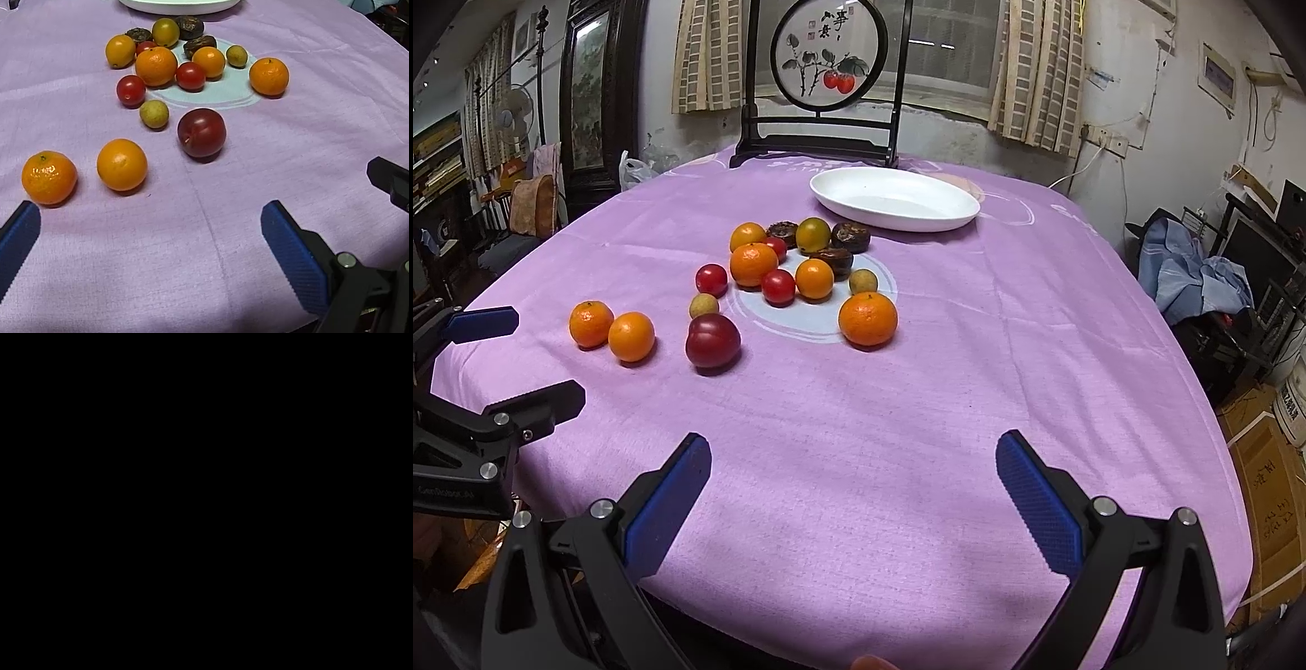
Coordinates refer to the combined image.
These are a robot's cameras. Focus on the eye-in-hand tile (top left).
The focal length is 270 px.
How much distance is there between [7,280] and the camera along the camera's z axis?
0.07m

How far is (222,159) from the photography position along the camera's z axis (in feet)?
0.72

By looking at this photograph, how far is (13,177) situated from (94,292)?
0.12 metres

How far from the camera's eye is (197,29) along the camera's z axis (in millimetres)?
334

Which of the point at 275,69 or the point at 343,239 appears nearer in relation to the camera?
the point at 343,239

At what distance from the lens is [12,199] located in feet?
0.57

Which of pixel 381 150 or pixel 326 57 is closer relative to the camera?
pixel 381 150

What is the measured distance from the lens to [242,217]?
0.608ft

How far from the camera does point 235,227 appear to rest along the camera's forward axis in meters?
0.18

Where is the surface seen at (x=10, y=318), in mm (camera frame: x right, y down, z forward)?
(-111, 102, 118)

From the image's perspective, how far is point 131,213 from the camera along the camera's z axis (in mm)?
182

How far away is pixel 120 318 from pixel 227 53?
0.28m

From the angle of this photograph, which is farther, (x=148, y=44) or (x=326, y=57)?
(x=326, y=57)

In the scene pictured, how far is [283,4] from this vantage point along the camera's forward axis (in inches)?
17.50

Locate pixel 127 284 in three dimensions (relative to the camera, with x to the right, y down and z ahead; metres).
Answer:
(-0.043, 0.072, 0.148)

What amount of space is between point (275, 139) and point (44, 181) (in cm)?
18.8

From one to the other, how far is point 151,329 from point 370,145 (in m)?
0.24
